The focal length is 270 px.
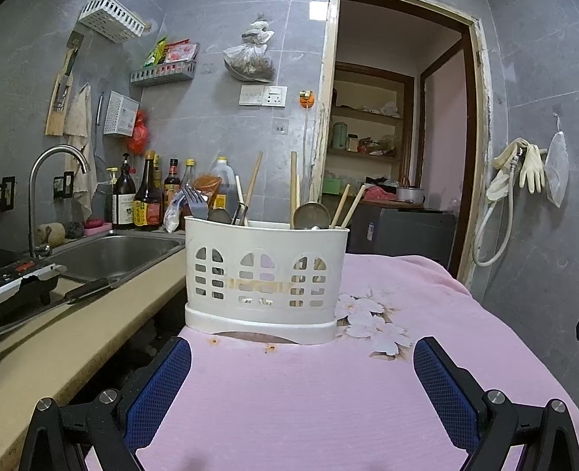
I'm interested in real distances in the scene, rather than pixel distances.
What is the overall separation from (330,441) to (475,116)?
4.307ft

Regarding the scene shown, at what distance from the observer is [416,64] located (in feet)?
6.093

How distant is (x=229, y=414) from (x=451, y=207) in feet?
5.182

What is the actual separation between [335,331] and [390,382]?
97 mm

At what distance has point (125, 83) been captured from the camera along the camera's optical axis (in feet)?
2.535

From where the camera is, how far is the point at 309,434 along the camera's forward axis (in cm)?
15.2

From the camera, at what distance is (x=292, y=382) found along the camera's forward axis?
0.213m

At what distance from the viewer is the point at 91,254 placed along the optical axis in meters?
0.621

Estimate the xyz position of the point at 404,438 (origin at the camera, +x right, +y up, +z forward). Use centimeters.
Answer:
(8.6, -15.1, 14.2)

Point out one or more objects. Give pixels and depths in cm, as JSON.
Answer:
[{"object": "pink-cloth-covered counter", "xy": [298, 405], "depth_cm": 18.4}, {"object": "white slotted holder", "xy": [266, 275], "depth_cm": 26.7}, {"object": "sink", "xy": [121, 253], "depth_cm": 71.8}]

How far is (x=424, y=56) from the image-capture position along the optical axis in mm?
1693

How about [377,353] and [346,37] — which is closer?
[377,353]

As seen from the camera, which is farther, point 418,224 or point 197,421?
point 418,224

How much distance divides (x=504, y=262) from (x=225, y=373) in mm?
1155

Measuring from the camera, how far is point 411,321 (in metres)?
0.346

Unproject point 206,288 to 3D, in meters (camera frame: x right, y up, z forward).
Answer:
(-0.092, -0.057, 0.279)

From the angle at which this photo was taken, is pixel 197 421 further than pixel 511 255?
No

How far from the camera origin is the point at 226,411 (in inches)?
6.65
